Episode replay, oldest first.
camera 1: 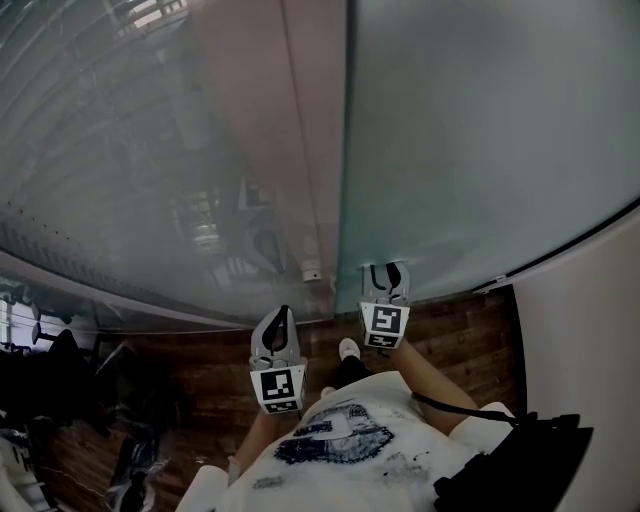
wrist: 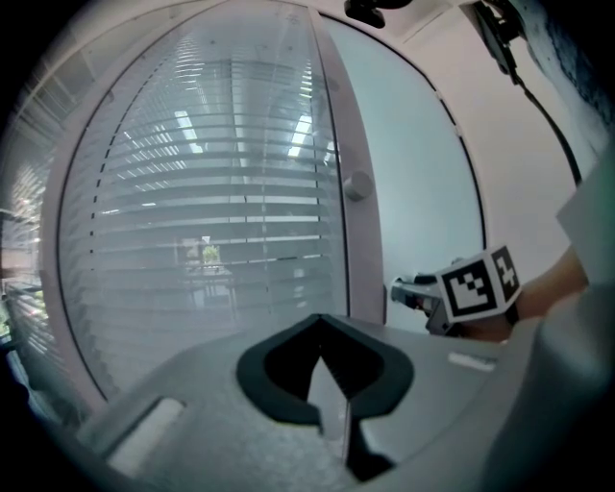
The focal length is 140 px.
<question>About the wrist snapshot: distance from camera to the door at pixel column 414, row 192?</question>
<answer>28.8 cm</answer>
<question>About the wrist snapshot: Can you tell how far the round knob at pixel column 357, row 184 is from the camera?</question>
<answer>15.5 cm</answer>
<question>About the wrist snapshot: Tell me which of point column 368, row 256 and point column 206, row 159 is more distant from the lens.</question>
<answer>point column 368, row 256</answer>
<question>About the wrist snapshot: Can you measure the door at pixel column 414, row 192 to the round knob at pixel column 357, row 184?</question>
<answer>23.7 cm</answer>
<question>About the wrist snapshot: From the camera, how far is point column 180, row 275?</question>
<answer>10.4 cm</answer>
